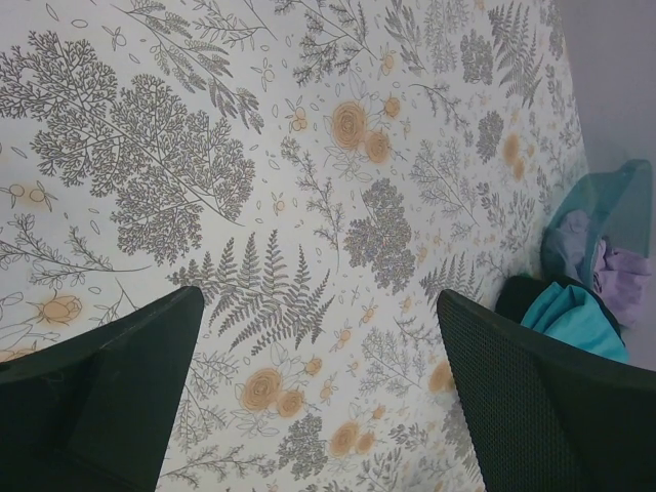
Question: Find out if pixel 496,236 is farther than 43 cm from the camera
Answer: yes

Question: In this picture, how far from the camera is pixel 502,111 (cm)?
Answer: Approximately 48.4 cm.

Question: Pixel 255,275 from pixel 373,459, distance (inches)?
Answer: I get 12.2 in.

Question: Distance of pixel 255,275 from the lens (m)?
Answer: 0.314 m or so.

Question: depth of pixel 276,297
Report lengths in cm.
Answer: 33.2 cm, roughly.

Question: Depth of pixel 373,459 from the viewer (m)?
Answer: 0.483 m.

